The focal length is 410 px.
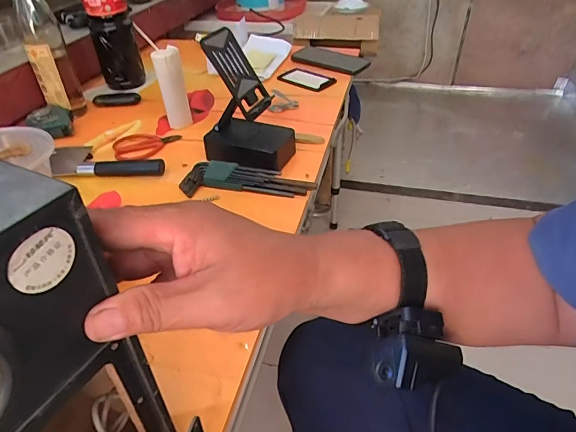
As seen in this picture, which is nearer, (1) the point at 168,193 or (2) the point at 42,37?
(1) the point at 168,193

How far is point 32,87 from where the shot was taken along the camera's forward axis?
0.690 meters

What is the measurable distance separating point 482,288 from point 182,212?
0.657ft

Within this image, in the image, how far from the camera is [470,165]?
146.4cm

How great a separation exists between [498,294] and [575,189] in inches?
53.19

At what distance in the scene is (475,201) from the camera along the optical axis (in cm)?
133.1

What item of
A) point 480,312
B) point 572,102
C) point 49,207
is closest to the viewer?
point 49,207

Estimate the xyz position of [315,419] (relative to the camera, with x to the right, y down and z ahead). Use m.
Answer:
(0.029, 0.208, 0.422)

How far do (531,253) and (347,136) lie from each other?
3.963 feet

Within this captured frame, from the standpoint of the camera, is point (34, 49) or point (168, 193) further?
point (34, 49)

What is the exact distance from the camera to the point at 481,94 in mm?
1651

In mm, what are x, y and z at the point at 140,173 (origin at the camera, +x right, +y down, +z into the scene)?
(-203, -58, 568)

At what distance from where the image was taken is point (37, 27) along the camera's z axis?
65.6 cm

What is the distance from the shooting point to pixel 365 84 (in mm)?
1865

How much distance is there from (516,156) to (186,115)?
47.50 inches

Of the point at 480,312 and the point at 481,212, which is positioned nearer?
the point at 480,312

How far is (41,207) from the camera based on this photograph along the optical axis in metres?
0.158

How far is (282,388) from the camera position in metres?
0.432

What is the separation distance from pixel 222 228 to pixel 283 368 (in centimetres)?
26.5

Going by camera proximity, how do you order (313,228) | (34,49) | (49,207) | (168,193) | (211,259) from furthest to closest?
(313,228)
(34,49)
(168,193)
(211,259)
(49,207)

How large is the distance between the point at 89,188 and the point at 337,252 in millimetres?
444

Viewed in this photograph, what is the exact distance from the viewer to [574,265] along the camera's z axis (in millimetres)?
263

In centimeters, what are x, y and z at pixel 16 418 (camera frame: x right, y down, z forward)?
(-11.4, 8.5, 17.4)
